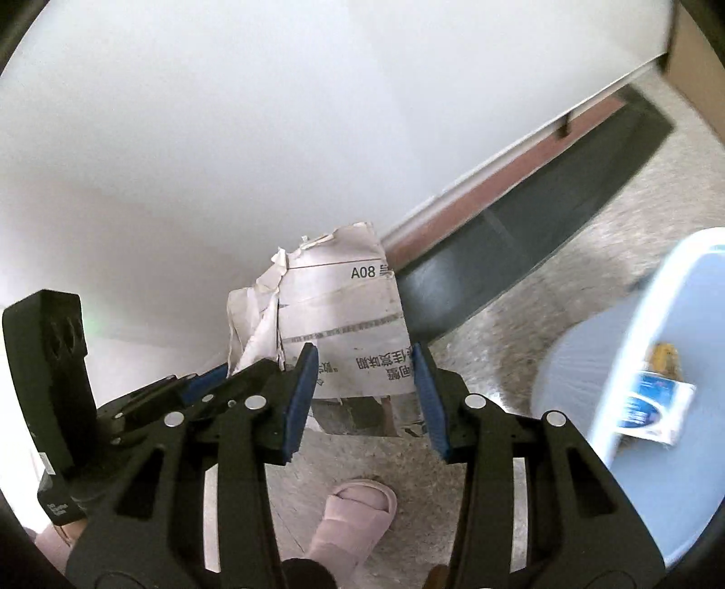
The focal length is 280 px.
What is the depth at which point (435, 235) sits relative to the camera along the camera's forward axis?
40.4 cm

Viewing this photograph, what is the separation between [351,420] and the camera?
11.8cm

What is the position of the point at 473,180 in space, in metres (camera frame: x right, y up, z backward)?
(0.151, 0.138, -0.350)

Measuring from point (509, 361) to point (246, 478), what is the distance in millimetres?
362

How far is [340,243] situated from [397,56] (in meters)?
0.148

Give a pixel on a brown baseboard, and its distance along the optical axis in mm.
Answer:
(499, 191), 380 mm

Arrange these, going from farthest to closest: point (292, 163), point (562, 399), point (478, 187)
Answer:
point (478, 187)
point (562, 399)
point (292, 163)

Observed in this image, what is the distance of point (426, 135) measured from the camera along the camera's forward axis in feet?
0.776

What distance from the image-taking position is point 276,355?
0.125 meters

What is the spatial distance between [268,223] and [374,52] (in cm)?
16.8

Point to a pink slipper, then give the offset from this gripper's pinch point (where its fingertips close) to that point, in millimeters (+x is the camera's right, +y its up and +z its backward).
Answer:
[354,511], offset (-16, -290, -164)

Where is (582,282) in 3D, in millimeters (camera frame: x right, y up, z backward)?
(307, -4, -308)

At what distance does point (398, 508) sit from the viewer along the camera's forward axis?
1.010 feet

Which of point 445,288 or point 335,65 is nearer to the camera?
point 335,65

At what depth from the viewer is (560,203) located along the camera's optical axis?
0.342m

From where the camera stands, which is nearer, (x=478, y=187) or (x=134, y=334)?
(x=134, y=334)

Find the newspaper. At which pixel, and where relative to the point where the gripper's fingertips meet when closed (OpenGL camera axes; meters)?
(344, 307), offset (-0.010, 0.025, 0.008)

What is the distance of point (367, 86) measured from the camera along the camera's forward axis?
16.7 cm

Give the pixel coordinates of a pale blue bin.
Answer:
(644, 326)

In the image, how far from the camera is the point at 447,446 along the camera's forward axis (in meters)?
0.061

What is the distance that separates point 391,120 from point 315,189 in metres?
0.089
